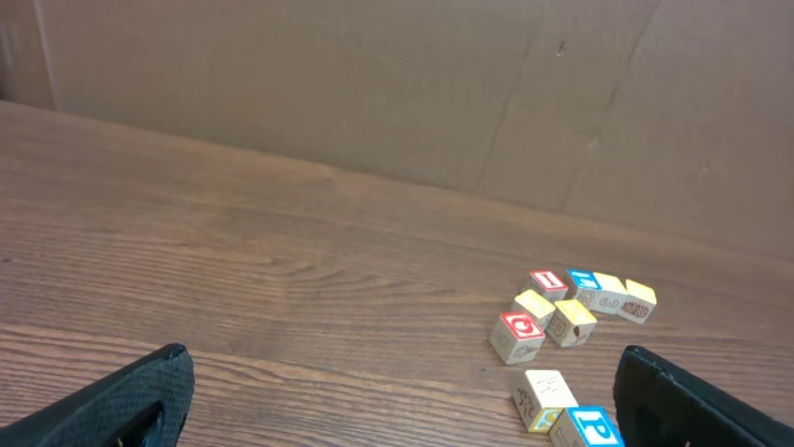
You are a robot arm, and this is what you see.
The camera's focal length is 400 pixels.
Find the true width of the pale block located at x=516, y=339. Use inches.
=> Approx. 1.7 inches
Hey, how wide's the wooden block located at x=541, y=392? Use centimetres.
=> Approx. 3.8 centimetres
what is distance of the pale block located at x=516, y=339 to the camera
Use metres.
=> Approx. 0.324 metres
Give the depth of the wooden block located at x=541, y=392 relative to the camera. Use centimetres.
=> Approx. 28.0 centimetres
